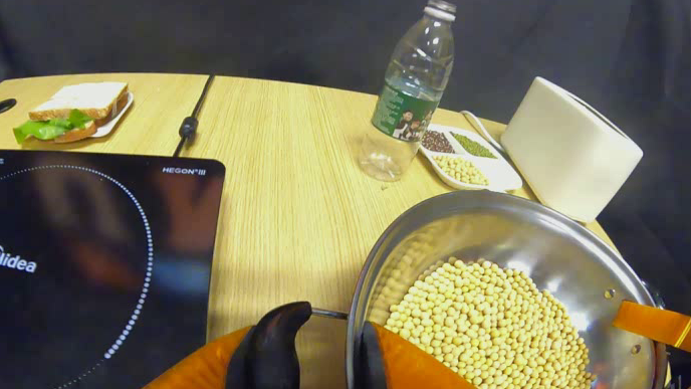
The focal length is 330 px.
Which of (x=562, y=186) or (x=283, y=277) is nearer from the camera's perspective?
(x=283, y=277)

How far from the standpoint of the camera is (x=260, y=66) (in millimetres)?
563

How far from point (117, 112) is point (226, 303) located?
0.324 metres

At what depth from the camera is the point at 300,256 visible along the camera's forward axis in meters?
0.250

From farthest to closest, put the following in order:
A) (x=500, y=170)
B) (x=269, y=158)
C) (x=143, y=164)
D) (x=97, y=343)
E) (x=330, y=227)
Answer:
1. (x=500, y=170)
2. (x=269, y=158)
3. (x=330, y=227)
4. (x=143, y=164)
5. (x=97, y=343)

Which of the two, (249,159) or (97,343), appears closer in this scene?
(97,343)

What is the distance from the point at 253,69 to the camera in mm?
565

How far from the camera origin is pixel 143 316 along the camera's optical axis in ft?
0.431

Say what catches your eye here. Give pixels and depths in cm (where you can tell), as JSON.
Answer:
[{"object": "plate", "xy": [119, 114], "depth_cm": 32.7}, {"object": "black cable", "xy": [191, 122]}]

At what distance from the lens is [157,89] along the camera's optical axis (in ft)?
1.435

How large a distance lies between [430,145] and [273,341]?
395mm

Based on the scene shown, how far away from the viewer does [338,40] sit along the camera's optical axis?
0.547 metres

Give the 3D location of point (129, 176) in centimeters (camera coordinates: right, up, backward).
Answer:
(-16.6, 1.6, -20.8)

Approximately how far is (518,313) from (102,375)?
269 mm

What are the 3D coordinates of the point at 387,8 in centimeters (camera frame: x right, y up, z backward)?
(9.0, 38.8, -50.2)

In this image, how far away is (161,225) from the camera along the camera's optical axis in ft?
0.598

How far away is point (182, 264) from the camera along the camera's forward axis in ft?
0.543
